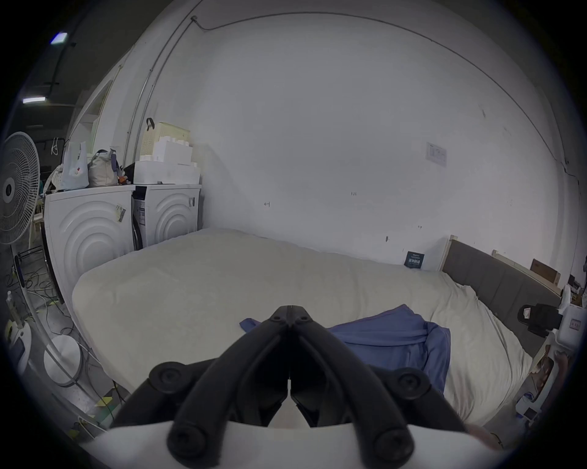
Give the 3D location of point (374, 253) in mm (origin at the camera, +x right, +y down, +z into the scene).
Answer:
(636, 144, 1263)

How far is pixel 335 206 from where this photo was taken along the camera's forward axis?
125.0 centimetres

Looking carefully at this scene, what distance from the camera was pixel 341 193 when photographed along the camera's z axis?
1.222 meters

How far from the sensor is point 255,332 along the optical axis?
7.8 centimetres

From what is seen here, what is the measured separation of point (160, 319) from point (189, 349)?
0.142m

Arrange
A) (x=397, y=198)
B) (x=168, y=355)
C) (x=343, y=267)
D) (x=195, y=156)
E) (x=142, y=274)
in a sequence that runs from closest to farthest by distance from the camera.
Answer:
(x=168, y=355) < (x=142, y=274) < (x=343, y=267) < (x=397, y=198) < (x=195, y=156)

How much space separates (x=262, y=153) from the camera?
1.261 meters

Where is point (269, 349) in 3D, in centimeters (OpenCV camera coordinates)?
(-1.1, 5.3, 6.9)

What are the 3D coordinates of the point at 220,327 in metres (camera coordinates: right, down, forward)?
(-0.203, 0.255, 0.410)

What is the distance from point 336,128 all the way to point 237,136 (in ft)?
2.645

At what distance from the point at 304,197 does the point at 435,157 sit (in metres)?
1.170

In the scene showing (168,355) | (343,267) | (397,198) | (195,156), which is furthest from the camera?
(195,156)

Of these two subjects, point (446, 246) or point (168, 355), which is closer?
point (168, 355)

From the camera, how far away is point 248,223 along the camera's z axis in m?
1.395

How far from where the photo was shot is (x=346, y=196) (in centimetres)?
122.0

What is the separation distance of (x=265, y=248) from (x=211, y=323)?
683mm

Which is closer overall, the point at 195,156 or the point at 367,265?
the point at 367,265

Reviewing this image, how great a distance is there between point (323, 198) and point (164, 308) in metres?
1.162

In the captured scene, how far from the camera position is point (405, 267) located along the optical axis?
1.155m

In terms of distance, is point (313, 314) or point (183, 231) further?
point (183, 231)

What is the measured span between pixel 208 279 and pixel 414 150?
158.9 centimetres

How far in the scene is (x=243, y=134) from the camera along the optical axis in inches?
49.28

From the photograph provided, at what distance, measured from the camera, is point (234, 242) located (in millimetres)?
1063
